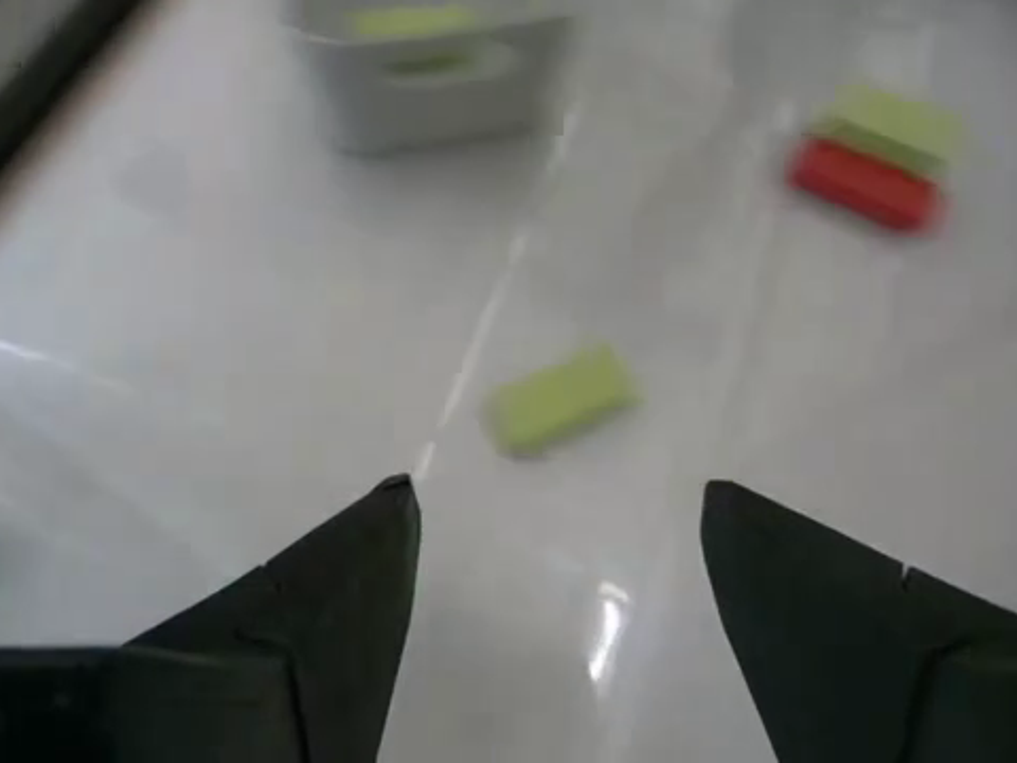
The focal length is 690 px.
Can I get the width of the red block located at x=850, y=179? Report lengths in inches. 1
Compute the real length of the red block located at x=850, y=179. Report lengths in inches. 3
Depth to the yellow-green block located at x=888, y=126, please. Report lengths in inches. 13
